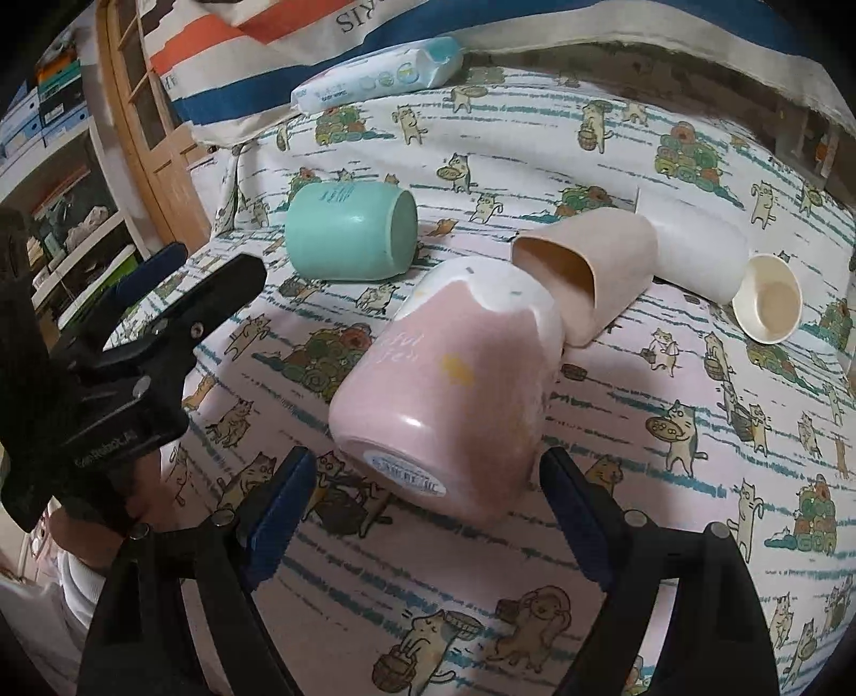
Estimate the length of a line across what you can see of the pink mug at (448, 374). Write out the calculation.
Real size ≈ 6.8 cm
Opposite edges: (386, 329), (538, 441)
Size in pixels = √((538 − 386)² + (441 − 329)²) = 189 px
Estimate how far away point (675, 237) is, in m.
0.192
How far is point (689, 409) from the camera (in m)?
0.159
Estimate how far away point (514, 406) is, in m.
0.103
